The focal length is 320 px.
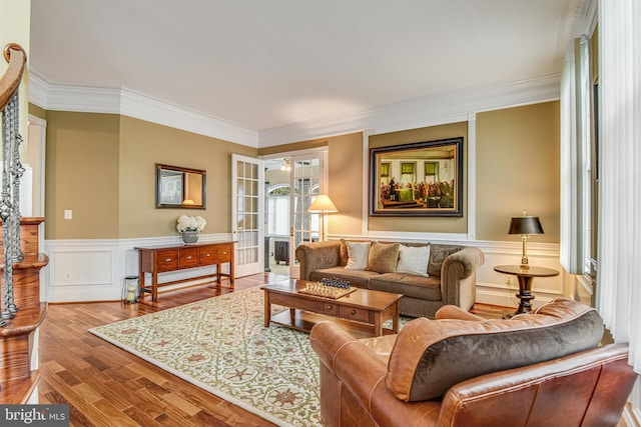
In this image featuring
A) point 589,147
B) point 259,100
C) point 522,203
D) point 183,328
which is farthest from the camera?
point 259,100

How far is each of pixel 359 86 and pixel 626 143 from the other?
10.5ft

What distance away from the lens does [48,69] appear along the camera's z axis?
12.5 ft

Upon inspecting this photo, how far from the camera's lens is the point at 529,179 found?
3996 mm

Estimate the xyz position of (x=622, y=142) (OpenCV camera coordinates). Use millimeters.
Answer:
(1460, -344, 1541)

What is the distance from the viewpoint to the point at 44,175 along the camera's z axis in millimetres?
4211

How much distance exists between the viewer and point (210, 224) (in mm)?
5617

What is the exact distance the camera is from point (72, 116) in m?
4.36

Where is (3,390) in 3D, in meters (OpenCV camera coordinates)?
(-1.26, 0.70, 1.27)

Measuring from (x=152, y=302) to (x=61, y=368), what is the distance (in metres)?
1.91

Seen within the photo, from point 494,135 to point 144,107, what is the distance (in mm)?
4930

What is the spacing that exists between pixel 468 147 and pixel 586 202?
1.80 metres

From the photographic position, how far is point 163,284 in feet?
15.1

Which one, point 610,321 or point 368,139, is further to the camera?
point 368,139

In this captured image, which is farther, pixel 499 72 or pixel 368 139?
pixel 368 139

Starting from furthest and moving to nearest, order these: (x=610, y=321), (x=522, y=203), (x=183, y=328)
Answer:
(x=522, y=203) > (x=183, y=328) > (x=610, y=321)

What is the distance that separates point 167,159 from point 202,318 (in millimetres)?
2667

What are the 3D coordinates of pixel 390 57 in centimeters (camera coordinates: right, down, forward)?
(76, -170, 348)

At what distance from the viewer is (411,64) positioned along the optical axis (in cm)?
364

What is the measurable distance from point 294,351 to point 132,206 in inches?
131

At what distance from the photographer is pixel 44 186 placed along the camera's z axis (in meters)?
4.21

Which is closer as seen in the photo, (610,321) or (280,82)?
(610,321)

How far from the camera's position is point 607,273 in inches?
70.2
